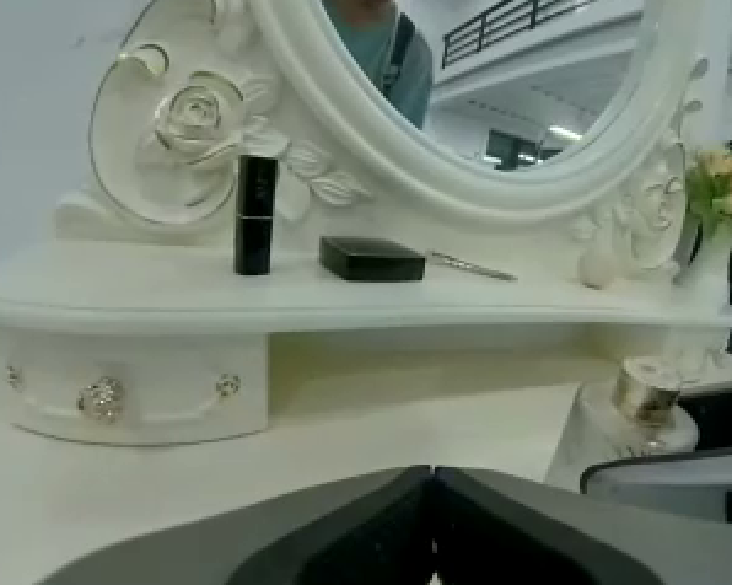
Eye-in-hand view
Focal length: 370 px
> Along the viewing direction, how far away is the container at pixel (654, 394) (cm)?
Approximately 13.7cm.
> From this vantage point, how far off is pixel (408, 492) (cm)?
Approximately 9.2cm.
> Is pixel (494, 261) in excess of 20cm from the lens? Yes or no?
Yes.
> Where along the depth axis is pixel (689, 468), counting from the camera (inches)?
Approximately 4.1in.
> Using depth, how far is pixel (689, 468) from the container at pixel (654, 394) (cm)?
Approximately 4.1cm.
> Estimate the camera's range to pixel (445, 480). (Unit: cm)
Approximately 9.4cm.
